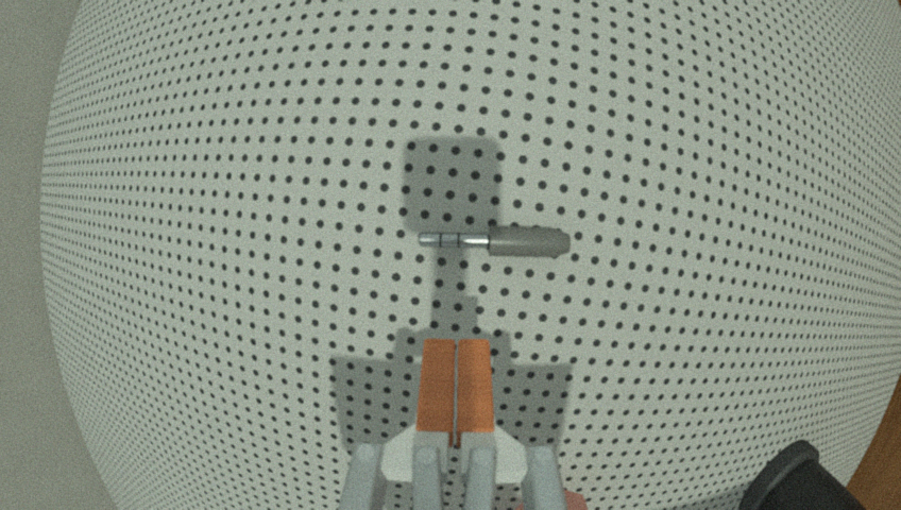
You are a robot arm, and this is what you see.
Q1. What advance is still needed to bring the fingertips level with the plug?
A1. around 45 millimetres

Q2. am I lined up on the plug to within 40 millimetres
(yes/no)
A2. yes

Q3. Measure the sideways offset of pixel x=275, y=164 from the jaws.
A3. left by 91 millimetres

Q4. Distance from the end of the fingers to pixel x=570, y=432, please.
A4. around 104 millimetres

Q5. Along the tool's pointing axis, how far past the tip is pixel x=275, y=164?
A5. around 78 millimetres

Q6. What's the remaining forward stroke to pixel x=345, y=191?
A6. around 69 millimetres

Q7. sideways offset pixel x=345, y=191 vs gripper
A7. left by 52 millimetres

